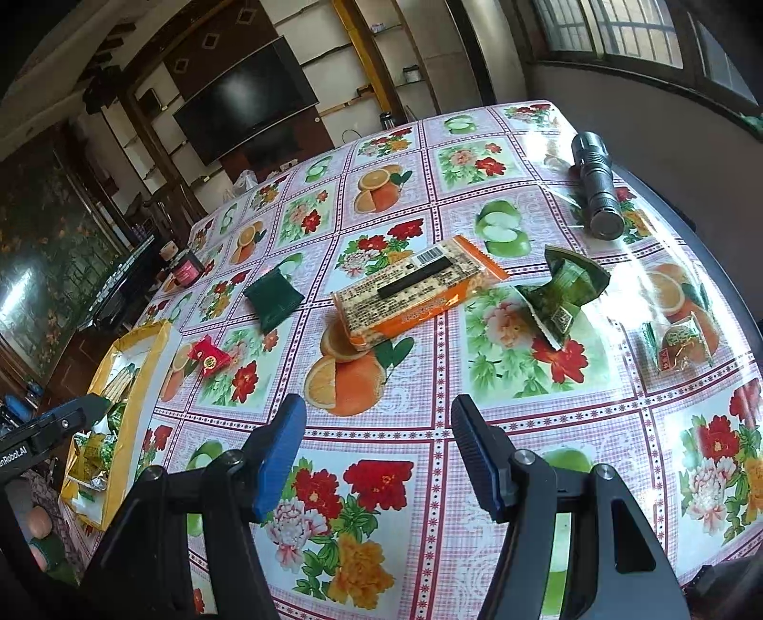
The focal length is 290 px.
(1) Where would you grab the green snack packet located at (578, 281), its right or left side, to pull it out toward the nearest side edge of the image?
Solution: right
(2) Is a leftward sweep from the image centre the one that risks meeting the red candy located at (213, 360)?
Solution: yes
(3) If the green snack packet located at (578, 281) is dragged toward the red candy located at (213, 360), which side of the green snack packet located at (578, 281) trails, right or left?
Solution: right
(4) Which direction, left or right, must x grow across the image so that the orange cracker pack gets a smaller x than the dark green packet located at (274, 298)?
Solution: left
(5) To wedge a folded napkin into the gap between the orange cracker pack and the dark green packet located at (274, 298), which side of the orange cracker pack should it go against, from the camera's view: right or left?
Solution: left
